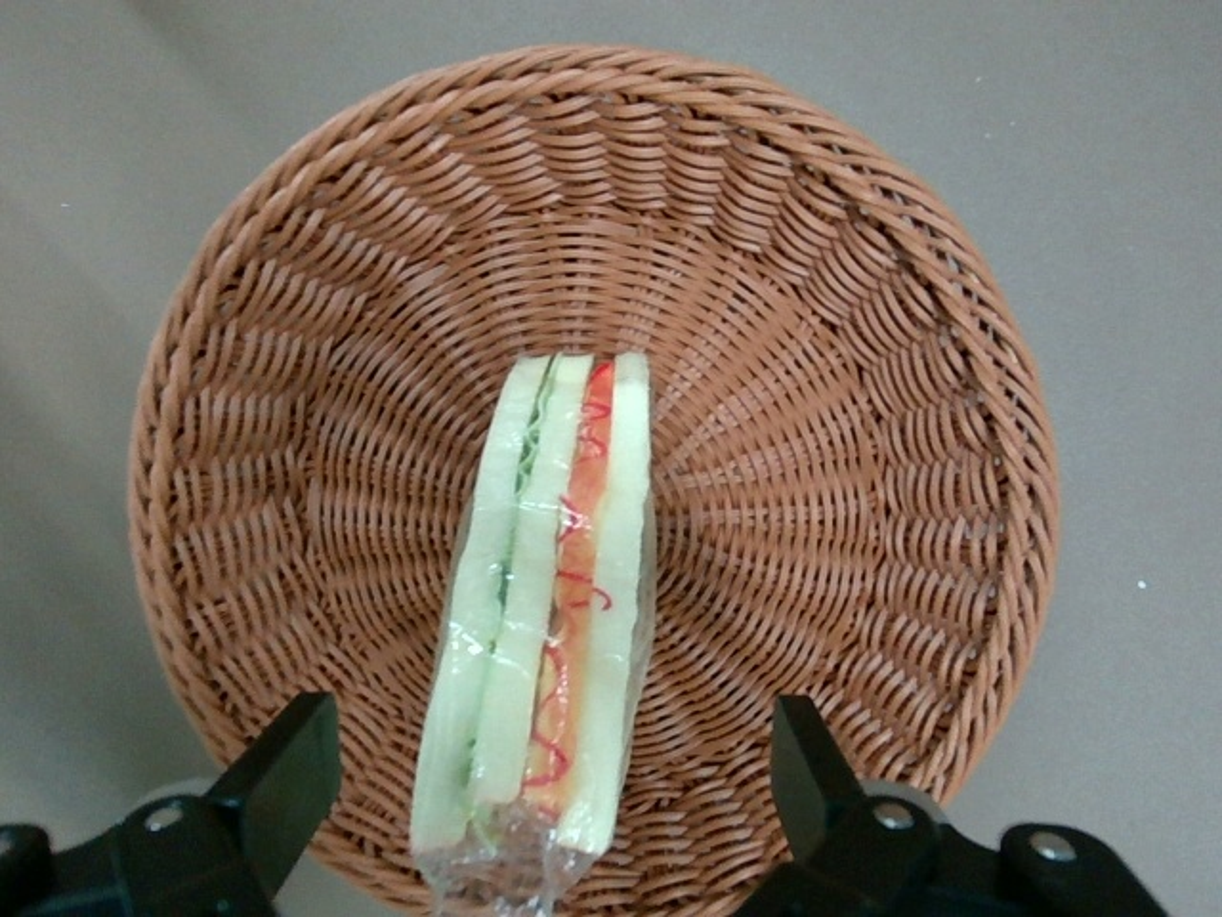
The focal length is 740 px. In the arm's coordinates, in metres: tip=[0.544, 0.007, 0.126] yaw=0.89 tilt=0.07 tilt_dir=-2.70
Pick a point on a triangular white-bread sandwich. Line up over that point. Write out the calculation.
Triangular white-bread sandwich: at (547, 633)
Going straight down, the gripper lands at: (572, 666)
Error right in the picture ≈ -0.007 m
Error up in the picture ≈ 0.007 m
Picture right, in the arm's axes = (cos(yaw), sin(yaw)) = (cos(0.89), sin(0.89)) = (0.629, 0.777)
Picture up, in the arm's axes = (-sin(yaw), cos(yaw)) = (-0.777, 0.629)
Move = error right × picture right + error up × picture up = -0.007 × (0.629, 0.777) + 0.007 × (-0.777, 0.629) = (-0.010, -0.001) m
Goal = tip + move = (0.544, 0.007) + (-0.010, -0.001) = (0.534, 0.006) m
Length of the move = √((-0.010)² + (-0.001)²) = 0.010 m
Lined up to begin with (within 0.02 m)? 0.010 < 0.02, so yes
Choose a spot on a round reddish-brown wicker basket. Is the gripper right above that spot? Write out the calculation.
Round reddish-brown wicker basket: at (860, 381)
Going straight down, the gripper lands at: (572, 666)
Error right in the picture ≈ 0.093 m
Error up in the picture ≈ 0.069 m
Picture right, in the arm's axes = (cos(yaw), sin(yaw)) = (cos(0.89), sin(0.89)) = (0.629, 0.777)
Picture up, in the arm's axes = (-sin(yaw), cos(yaw)) = (-0.777, 0.629)
Move = error right × picture right + error up × picture up = 0.093 × (0.629, 0.777) + 0.069 × (-0.777, 0.629) = (0.005, 0.116) m
Goal = tip + move = (0.544, 0.007) + (0.005, 0.116) = (0.549, 0.123) m
Length of the move = √(0.005² + 0.116²) = 0.116 m
Lined up (within 0.02 m)? 0.116 ≥ 0.02, so no
